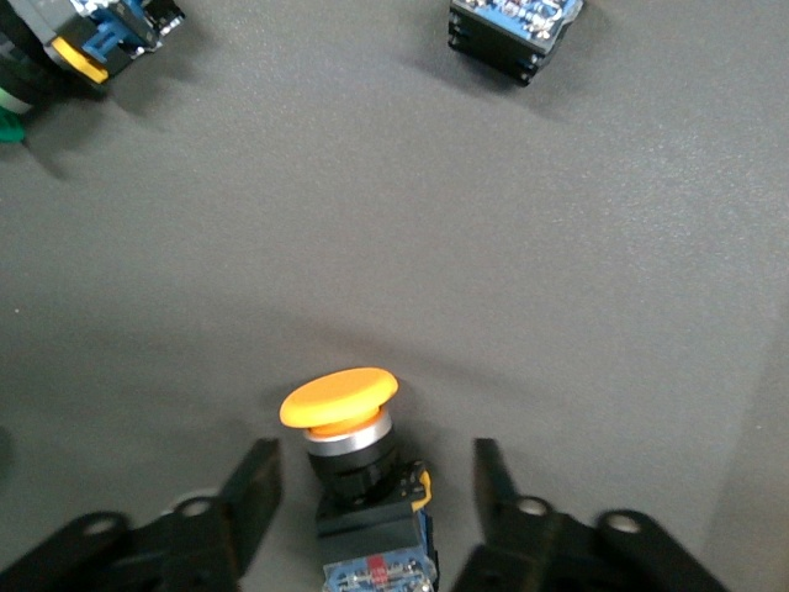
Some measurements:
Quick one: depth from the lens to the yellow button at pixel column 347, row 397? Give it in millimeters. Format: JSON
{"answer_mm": 149}
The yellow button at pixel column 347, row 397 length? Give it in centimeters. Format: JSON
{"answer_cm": 3.8}
